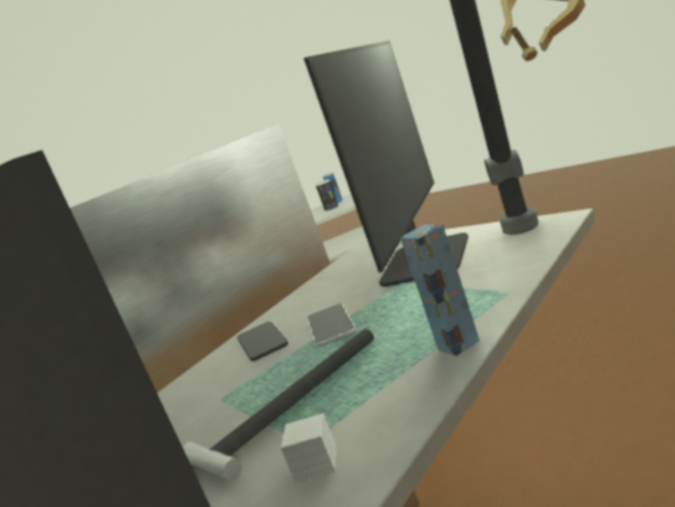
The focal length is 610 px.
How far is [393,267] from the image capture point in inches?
51.19

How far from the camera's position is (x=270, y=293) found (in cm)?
155.4

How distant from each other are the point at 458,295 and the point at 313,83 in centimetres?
38.6

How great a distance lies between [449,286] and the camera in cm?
85.0

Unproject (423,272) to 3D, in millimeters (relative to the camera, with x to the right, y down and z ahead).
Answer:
(118, 26, 843)

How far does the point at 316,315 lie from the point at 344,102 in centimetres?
41.1

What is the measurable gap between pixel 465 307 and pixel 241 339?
0.511 metres

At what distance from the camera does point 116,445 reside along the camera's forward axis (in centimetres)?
46.1

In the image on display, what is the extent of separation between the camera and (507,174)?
122.8cm

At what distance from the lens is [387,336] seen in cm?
100.9

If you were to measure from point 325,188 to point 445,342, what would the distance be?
1.746 m

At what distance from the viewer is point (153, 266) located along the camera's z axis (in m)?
1.302

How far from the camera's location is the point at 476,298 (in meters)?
1.026

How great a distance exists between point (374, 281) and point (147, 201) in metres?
0.513

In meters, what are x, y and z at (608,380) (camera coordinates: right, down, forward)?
(0.979, 0.460, 2.228)

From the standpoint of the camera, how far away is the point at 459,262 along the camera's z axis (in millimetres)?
1194

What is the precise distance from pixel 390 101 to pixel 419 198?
0.721 feet

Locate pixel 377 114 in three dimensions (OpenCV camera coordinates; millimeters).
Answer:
(78, -272, 1199)
